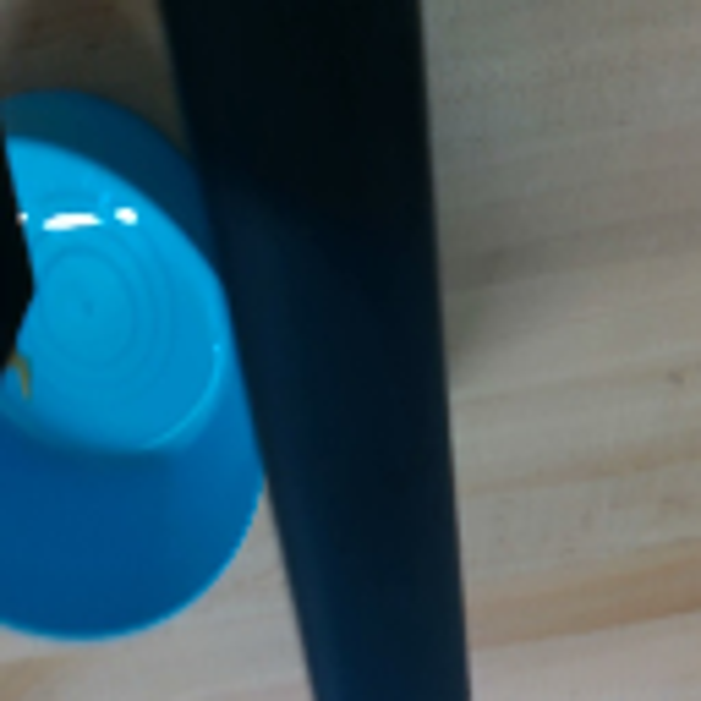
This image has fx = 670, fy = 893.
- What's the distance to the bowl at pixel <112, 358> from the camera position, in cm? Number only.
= 22
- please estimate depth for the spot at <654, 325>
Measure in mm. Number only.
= 232
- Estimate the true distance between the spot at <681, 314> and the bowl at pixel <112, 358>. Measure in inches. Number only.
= 7
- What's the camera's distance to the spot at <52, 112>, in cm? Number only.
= 16
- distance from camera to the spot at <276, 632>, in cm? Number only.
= 29
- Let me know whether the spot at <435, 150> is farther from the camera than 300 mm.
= Nope
